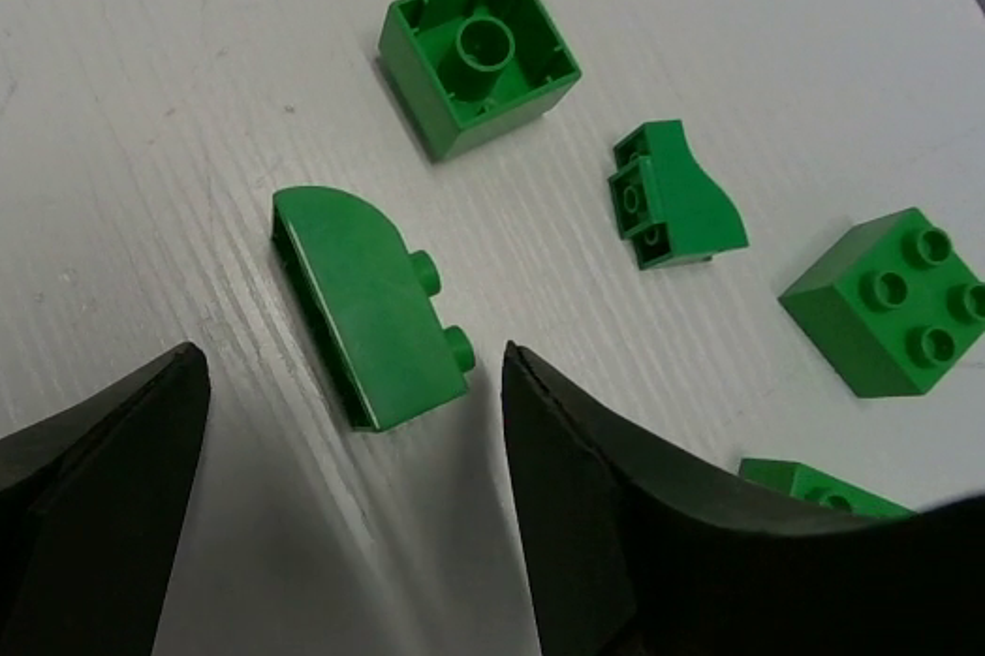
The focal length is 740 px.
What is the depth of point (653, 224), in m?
0.16
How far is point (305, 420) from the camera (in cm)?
15.7
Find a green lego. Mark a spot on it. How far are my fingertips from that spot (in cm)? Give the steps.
Where the fingertips would meet: at (352, 361), depth ≈ 14.9 cm
Green lego: at (478, 61), depth ≈ 16.8 cm
Ahead = object depth - fingertip depth = 16.8 - 14.9 = 1.9 cm
Right of the fingertips ≈ 2.8 cm
Down from the fingertips ≈ -6.7 cm
Straight-line distance = sqrt(ahead^2 + right^2 + down^2) = sqrt(1.9^2 + 2.8^2 + (-6.7)^2) = 7.5 cm
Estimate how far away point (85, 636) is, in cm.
8.8
